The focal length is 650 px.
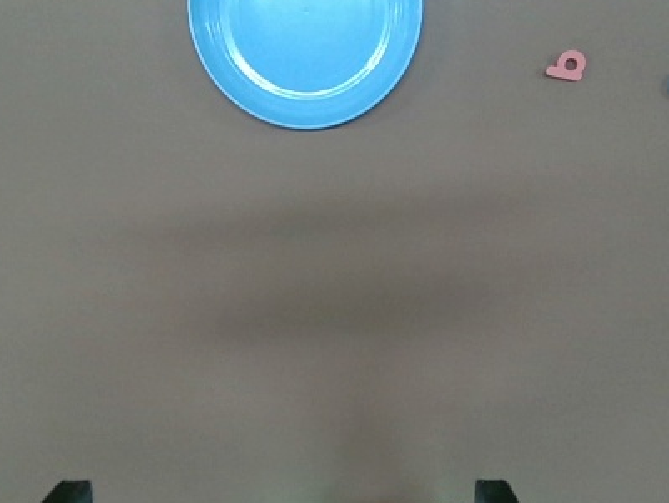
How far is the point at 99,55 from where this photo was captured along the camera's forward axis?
1.878ft

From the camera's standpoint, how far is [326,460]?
700 mm

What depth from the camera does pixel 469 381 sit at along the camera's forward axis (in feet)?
2.20

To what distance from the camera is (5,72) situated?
576mm

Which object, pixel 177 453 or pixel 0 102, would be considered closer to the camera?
pixel 0 102

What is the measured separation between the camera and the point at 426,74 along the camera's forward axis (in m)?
0.58

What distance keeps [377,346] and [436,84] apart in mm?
263

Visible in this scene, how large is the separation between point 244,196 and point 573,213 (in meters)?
0.31

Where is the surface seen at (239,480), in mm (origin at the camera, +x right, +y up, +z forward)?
(-105, -251, 708)

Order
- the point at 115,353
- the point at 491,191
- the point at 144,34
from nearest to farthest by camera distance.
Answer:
the point at 144,34 < the point at 491,191 < the point at 115,353

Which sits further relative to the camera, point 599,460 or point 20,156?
point 599,460

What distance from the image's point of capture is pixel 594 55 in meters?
0.57

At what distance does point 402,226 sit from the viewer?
0.62 meters

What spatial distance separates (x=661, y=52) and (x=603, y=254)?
191 mm

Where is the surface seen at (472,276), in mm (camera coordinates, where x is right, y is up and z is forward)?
(136, -24, 636)

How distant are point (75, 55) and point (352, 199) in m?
0.28

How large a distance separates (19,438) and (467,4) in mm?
634

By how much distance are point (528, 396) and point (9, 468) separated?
569mm

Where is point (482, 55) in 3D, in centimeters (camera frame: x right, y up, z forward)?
(13.2, 17.4, 57.5)

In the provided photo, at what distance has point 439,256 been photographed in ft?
2.07

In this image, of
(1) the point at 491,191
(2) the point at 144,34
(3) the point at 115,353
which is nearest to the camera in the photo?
(2) the point at 144,34

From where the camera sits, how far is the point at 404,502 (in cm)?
71.8

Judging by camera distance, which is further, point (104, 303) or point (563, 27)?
point (104, 303)
